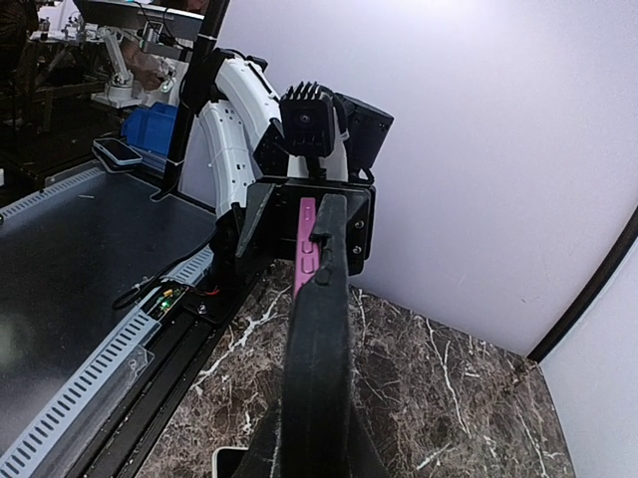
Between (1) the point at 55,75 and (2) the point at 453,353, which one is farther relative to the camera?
(1) the point at 55,75

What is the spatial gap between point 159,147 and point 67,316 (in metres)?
0.608

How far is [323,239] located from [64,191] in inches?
27.91

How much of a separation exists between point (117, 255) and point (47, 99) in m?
3.154

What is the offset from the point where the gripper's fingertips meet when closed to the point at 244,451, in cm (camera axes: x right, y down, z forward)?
(-7.2, 18.0, 22.8)

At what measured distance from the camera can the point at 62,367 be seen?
1.032 ft

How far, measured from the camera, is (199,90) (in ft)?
1.665

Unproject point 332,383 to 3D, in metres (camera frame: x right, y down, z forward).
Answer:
(0.004, 0.024, 0.053)

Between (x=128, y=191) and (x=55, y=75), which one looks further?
(x=55, y=75)

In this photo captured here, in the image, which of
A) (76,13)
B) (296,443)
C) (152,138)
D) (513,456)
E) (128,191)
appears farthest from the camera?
(76,13)

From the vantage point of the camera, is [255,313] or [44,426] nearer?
[44,426]

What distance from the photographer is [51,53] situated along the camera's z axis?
2327 mm

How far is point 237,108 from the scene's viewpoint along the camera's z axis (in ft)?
1.464

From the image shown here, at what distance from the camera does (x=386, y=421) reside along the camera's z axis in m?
0.435

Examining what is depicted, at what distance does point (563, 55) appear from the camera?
0.462m

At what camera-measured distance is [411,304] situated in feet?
2.469

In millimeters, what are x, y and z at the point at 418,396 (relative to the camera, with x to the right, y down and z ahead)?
(175, 253, 494)

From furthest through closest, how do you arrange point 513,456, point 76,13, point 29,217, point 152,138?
point 76,13 > point 152,138 > point 29,217 > point 513,456

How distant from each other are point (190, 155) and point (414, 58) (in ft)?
1.658

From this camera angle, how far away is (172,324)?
17.72 inches

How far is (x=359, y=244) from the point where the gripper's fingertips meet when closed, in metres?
0.179

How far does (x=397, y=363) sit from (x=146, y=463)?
1.375 feet

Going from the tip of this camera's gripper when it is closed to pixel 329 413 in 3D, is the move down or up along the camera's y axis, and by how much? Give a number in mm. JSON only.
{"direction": "up", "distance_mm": 24}

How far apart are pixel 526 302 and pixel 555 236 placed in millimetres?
176

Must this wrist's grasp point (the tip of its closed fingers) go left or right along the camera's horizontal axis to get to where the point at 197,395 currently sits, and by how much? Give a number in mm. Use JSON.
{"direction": "left", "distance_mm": 137}

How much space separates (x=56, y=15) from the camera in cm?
209.9

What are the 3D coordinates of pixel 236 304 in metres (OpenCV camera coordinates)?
(-0.117, 0.103, 0.535)
